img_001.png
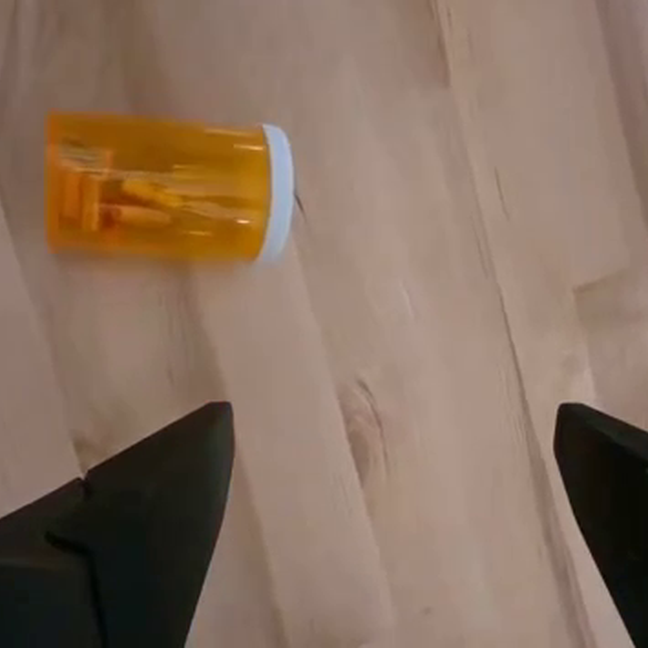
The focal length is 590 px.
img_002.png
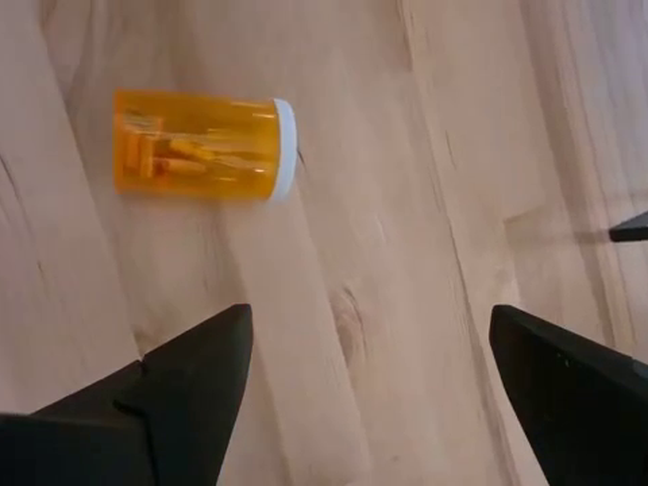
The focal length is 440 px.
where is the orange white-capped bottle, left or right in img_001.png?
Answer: left
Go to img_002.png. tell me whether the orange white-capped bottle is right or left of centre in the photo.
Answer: left
